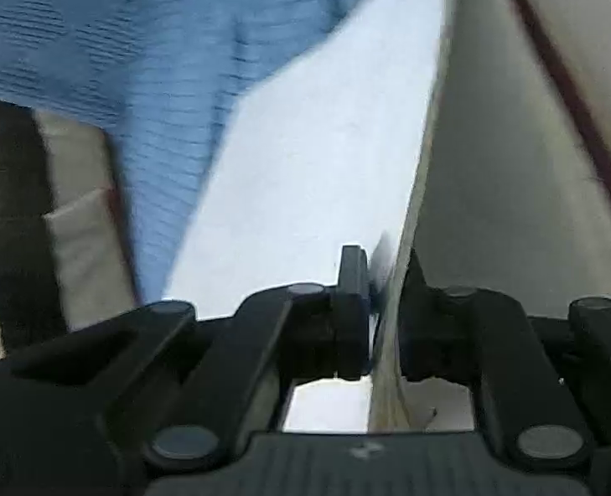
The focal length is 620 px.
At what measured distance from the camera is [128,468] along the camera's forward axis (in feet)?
0.195

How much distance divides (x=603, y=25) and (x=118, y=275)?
20.01 inches

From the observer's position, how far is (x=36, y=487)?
0.055 metres

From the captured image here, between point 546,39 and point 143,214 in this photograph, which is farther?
point 143,214

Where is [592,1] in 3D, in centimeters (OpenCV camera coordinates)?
(10.2, -8.5, 19.2)

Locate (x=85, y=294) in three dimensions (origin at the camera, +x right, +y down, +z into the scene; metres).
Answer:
(-0.210, 0.050, 0.571)

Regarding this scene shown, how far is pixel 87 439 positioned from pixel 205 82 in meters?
0.419

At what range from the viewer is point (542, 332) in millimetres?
88

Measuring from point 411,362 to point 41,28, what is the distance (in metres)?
0.521

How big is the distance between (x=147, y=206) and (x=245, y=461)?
0.509 meters

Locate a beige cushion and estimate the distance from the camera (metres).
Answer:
(82, 183), 0.618 metres

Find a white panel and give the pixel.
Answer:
(326, 142)

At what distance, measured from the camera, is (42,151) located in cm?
61.5

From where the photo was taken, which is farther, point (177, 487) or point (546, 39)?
point (546, 39)

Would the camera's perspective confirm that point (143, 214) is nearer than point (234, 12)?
No

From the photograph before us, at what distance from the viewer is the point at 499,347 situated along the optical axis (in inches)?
3.09

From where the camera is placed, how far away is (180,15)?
0.496 meters

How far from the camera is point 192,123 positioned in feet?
1.534

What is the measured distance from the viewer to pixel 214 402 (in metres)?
0.069
